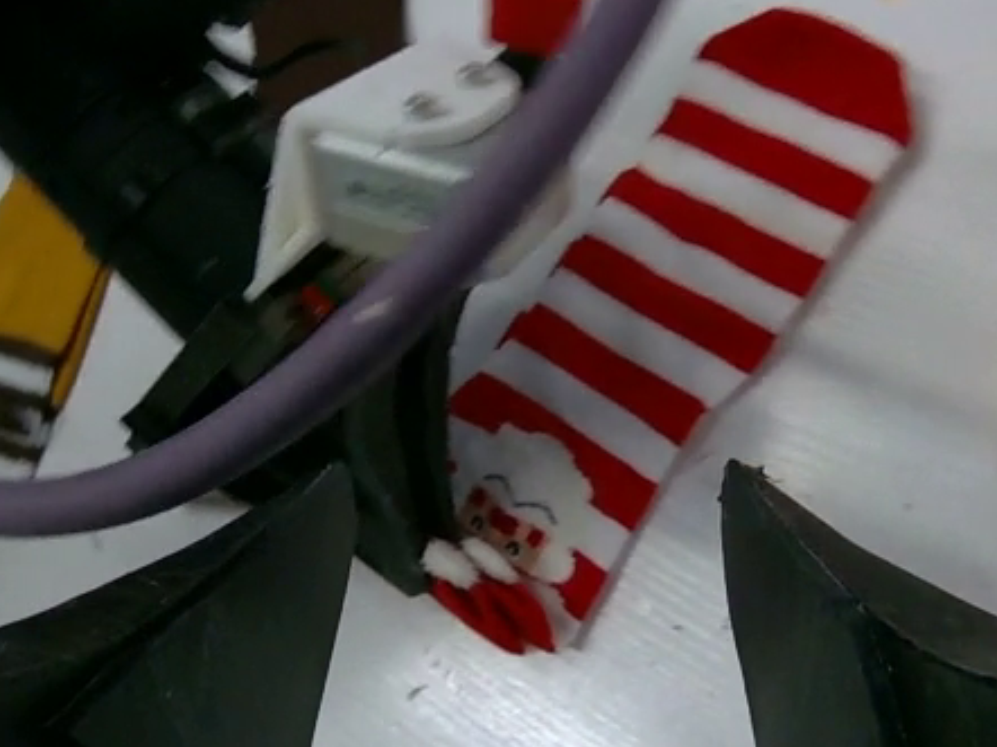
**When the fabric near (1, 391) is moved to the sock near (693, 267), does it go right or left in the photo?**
right

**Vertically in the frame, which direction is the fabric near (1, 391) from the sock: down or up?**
down

